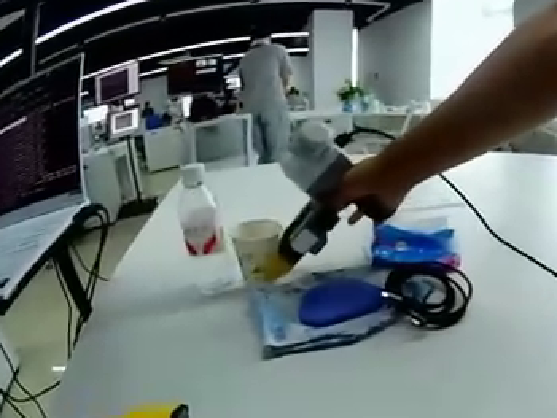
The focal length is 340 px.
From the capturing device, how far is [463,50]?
3.365 m

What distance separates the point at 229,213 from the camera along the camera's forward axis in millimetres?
773

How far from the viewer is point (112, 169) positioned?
130.75 inches

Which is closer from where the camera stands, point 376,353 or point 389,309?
point 376,353

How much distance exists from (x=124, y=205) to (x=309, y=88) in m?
3.784

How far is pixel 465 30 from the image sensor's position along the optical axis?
10.665 ft

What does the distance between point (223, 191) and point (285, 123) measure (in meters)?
1.988

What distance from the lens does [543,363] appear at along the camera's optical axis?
9.30 inches

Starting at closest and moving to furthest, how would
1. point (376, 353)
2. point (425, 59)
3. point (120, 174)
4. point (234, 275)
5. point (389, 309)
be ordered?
point (376, 353)
point (389, 309)
point (234, 275)
point (120, 174)
point (425, 59)

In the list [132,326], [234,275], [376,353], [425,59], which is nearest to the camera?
[376,353]

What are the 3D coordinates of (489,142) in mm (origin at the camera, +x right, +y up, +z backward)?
(193, 71, -270)

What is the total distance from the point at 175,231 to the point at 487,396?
2.147 feet

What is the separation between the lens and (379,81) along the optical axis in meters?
5.785

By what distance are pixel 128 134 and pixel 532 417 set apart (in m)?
3.717

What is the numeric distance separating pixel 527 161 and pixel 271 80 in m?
2.034

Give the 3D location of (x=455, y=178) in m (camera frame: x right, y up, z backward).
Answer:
(0.501, 0.101, -0.873)

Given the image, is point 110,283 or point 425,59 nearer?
point 110,283

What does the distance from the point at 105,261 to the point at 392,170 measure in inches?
109.73

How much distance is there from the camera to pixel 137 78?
299.9 cm

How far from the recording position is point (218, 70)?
3.279 m

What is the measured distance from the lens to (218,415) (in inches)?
10.40

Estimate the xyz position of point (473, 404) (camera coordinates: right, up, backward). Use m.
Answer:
(0.164, -0.170, -0.220)

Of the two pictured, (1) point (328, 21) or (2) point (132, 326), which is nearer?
(2) point (132, 326)
